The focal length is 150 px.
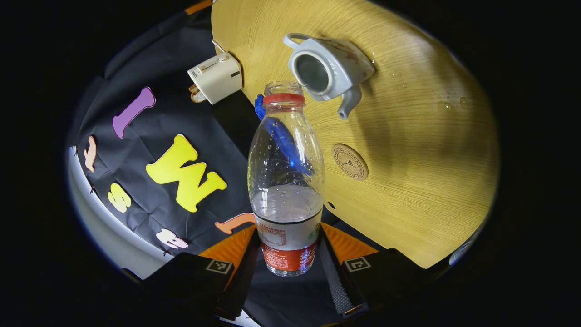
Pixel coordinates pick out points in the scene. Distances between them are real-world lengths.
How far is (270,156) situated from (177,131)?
65.0cm

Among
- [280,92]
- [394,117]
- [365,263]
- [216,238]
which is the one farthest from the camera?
[216,238]

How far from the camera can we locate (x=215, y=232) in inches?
24.52

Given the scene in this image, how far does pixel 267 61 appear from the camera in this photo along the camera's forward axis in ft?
0.818

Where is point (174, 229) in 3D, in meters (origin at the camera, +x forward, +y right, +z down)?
(0.563, -0.660, 0.407)

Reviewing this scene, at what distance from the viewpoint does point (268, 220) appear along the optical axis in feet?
0.312

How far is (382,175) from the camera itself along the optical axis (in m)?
0.241

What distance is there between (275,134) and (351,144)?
0.721ft

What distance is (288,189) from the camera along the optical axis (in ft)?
0.295

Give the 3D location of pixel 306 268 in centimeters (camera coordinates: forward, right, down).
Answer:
(11.7, 1.7, 12.1)

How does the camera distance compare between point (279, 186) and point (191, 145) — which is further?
point (191, 145)

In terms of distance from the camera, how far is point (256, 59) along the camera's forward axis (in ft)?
0.887

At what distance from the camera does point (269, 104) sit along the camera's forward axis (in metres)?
0.089

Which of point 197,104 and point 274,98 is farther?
point 197,104

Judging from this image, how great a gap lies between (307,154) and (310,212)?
4.6 cm

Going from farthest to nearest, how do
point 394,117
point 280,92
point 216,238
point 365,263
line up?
point 216,238
point 394,117
point 280,92
point 365,263

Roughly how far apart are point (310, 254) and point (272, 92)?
157 mm

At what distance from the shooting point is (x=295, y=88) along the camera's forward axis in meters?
0.087

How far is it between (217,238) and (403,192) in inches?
33.30

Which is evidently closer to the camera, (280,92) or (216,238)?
(280,92)

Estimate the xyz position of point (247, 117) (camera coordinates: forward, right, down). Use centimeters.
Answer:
(58.4, -18.4, -24.6)

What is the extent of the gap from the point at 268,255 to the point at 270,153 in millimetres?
106

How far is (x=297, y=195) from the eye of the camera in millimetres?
91
